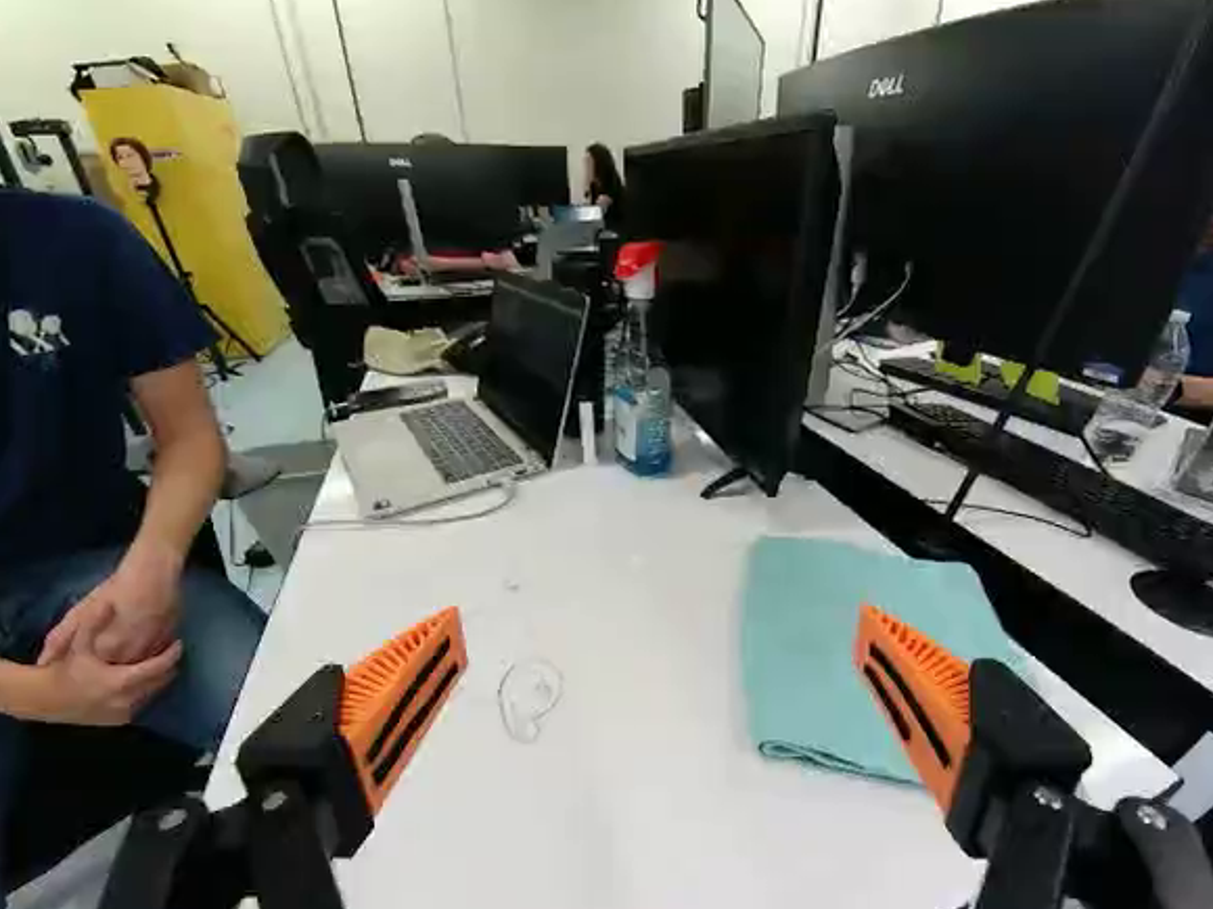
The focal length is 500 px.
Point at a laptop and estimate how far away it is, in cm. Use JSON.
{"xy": [450, 444], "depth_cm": 70.2}
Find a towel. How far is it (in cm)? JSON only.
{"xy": [841, 667], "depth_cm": 38.4}
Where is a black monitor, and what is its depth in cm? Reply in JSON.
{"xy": [741, 281], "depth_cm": 51.5}
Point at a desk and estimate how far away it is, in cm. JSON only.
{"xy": [622, 845], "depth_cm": 28.6}
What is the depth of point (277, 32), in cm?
316.8
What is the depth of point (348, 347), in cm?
138.8
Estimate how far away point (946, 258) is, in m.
0.661
